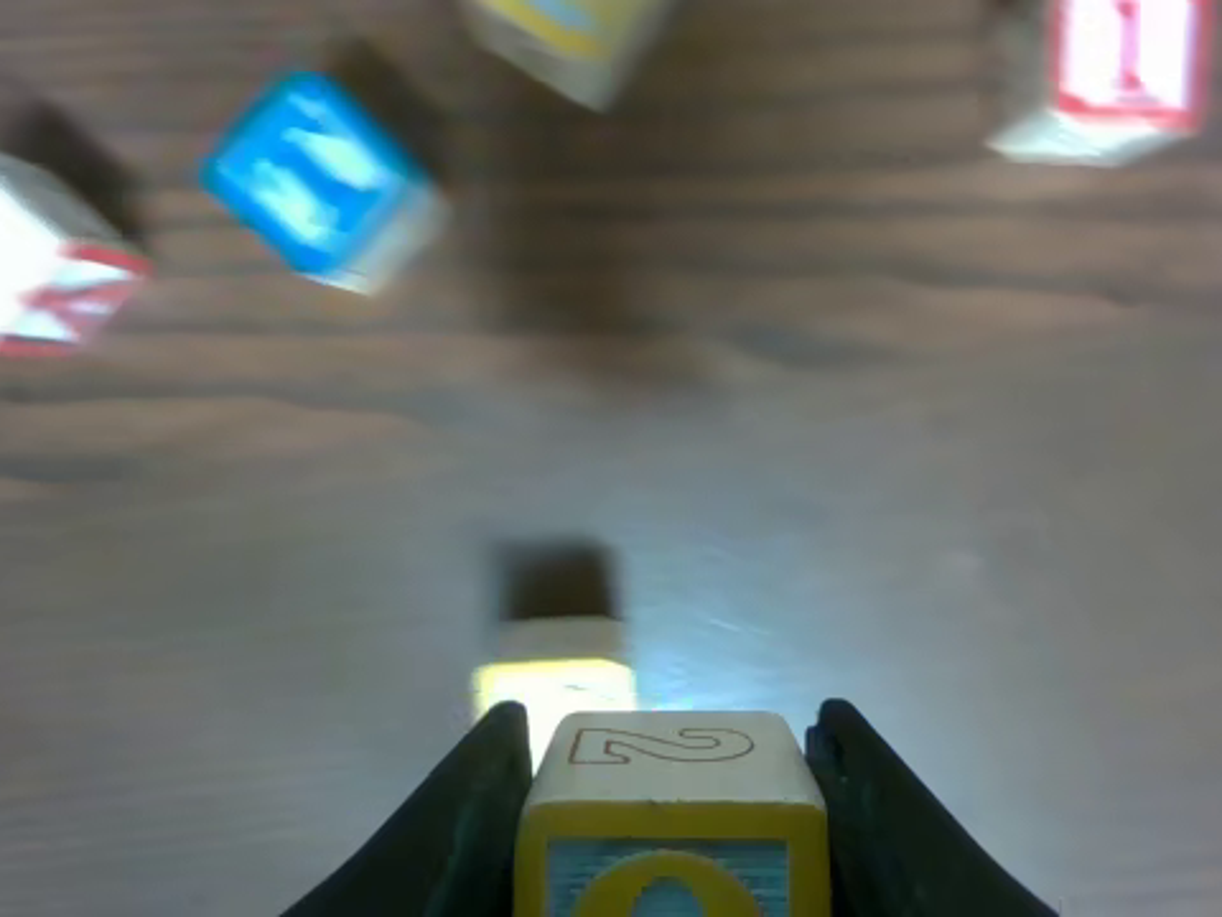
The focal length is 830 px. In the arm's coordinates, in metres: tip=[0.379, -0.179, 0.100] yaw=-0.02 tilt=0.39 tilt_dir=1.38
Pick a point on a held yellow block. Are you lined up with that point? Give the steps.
Held yellow block: pixel (670, 821)
Where the gripper would land: (649, 753)
Error right in the image ≈ 0.001 m
Error up in the image ≈ 0.004 m
Image right, in the arm's axes = (cos(yaw), sin(yaw)) = (cos(-0.02), sin(-0.02)) = (1.000, -0.020)
Image up, in the arm's axes = (-sin(yaw), cos(yaw)) = (0.020, 1.000)
Move = error right × image right + error up × image up = 0.001 × (1.000, -0.020) + 0.004 × (0.020, 1.000) = (0.001, 0.004) m
Target = tip + move = (0.379, -0.179) + (0.001, 0.004) = (0.380, -0.175) m
Length of the move = √(0.001² + 0.004²) = 0.004 m
Lined up (within 0.02 m)? 0.004 < 0.02, so yes
